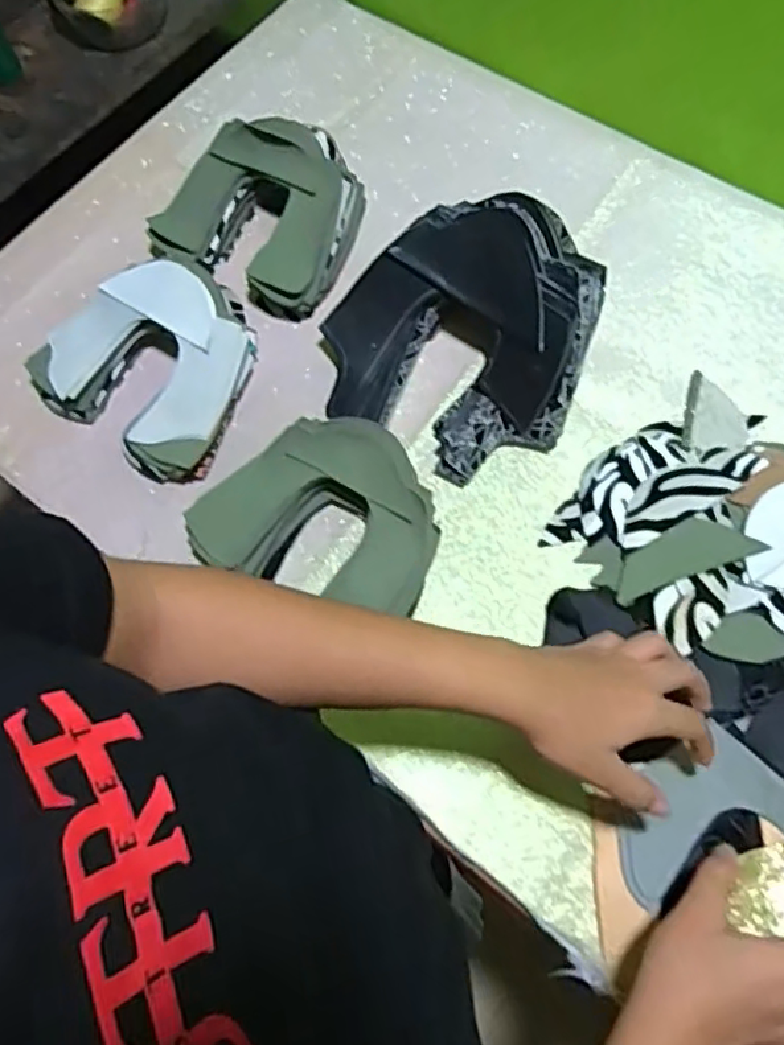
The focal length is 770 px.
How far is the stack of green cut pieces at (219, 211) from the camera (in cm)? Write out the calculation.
Opposite edges: (189, 171), (349, 256)
True size ≈ 16.1 cm
Apparent size = √((349 - 189)² + (256 - 171)²) = 181 px
Distance from the camera = focal length · true size / apparent size = 770 · 16.1 / 181 = 68.5 cm
